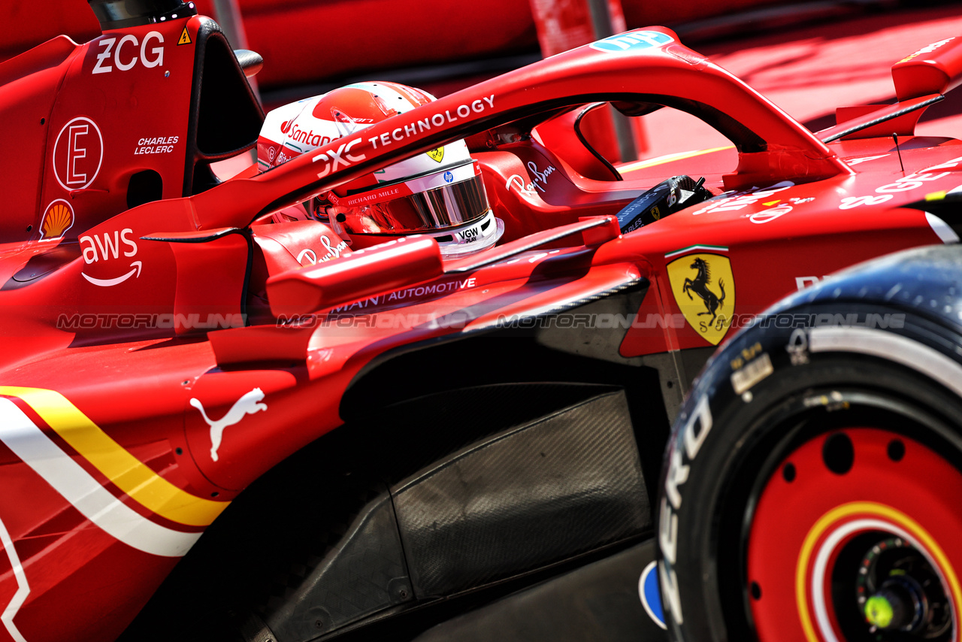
[INFO] the driver helmet at pixel (391, 188) tip-to-tip length (meters): 0.3
[INFO] depth reading for the helmet visor (meters): 1.5
